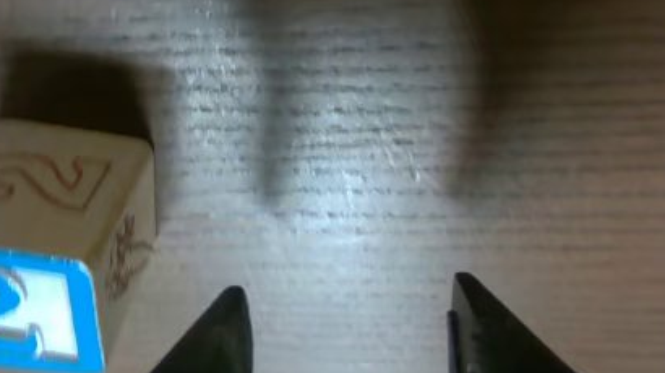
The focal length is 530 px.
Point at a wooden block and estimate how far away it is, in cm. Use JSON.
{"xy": [20, 247], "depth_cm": 7.6}
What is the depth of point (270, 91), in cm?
9.1
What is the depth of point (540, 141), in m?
0.10
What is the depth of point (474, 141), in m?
0.10
